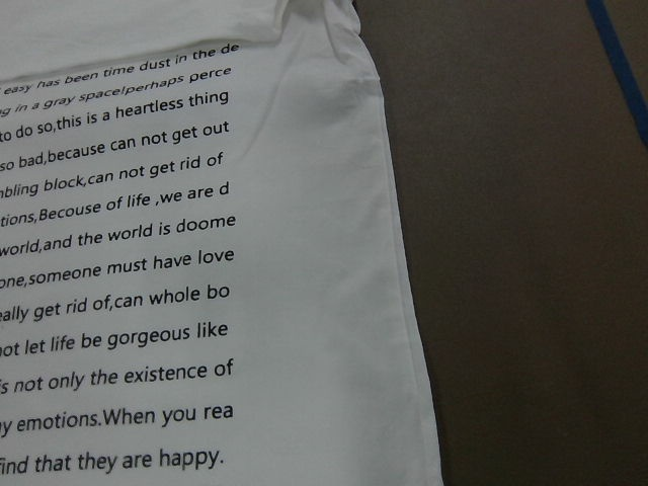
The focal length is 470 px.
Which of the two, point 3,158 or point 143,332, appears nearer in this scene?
point 143,332

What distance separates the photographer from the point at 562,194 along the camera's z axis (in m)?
0.26

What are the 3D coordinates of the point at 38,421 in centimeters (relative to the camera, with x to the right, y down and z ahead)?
(-16.4, 10.3, 26.8)

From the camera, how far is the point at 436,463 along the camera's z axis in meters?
0.23

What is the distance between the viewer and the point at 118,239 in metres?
0.30

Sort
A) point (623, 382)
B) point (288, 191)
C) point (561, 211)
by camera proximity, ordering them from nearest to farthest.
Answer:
1. point (623, 382)
2. point (561, 211)
3. point (288, 191)

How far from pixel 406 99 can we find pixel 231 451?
9.13 inches

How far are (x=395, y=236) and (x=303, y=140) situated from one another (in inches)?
3.51

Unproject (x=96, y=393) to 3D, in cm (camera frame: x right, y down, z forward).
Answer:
(-13.1, 8.7, 26.8)

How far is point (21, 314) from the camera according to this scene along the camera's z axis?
0.29 metres

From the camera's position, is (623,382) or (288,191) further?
(288,191)

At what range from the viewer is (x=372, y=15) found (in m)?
0.33

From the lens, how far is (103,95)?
34.1 cm

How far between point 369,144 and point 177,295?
5.84 inches

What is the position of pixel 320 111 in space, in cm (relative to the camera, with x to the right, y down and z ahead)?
(-0.3, -8.5, 30.7)

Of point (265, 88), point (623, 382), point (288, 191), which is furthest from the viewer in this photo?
point (265, 88)

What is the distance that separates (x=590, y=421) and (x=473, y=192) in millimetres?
131

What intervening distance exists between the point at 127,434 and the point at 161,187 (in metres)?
0.15

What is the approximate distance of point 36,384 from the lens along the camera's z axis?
27.6 centimetres

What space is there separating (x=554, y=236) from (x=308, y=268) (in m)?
0.14

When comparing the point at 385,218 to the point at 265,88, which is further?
the point at 265,88

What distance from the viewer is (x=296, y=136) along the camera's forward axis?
303 mm

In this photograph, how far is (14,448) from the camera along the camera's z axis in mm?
265
